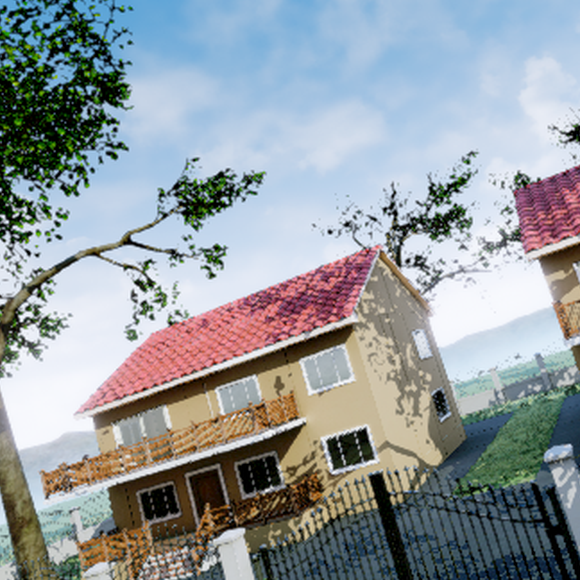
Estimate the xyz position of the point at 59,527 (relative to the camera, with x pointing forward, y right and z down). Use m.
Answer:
(58.71, -20.09, 21.46)

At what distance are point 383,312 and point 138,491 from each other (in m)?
12.6

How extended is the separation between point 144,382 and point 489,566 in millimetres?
17321

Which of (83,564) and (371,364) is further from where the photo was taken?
(83,564)

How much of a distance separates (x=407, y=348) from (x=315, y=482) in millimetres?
7262

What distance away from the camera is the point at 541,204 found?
65.5ft

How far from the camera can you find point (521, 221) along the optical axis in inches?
777

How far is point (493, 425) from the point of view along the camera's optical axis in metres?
29.7

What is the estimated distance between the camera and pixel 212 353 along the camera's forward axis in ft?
80.7

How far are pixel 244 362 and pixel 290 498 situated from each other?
5.71 metres

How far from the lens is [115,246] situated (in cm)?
3334

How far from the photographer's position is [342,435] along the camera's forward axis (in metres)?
21.4

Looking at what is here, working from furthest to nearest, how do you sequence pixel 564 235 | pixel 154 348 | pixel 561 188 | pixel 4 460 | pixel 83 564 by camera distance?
pixel 154 348, pixel 4 460, pixel 83 564, pixel 561 188, pixel 564 235

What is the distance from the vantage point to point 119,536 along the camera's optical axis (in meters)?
23.9

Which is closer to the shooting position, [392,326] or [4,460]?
[392,326]

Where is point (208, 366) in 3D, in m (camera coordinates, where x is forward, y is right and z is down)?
(23.70, -2.94, 2.93)

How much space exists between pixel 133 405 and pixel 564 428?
18.2 metres

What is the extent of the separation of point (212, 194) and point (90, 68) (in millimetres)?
20201

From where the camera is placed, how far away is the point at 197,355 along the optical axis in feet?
82.7

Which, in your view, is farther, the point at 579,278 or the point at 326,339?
the point at 326,339

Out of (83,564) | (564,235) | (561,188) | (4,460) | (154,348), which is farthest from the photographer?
(154,348)

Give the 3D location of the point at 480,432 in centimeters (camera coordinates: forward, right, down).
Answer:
(2888, 1001, 741)

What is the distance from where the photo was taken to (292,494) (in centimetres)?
2021
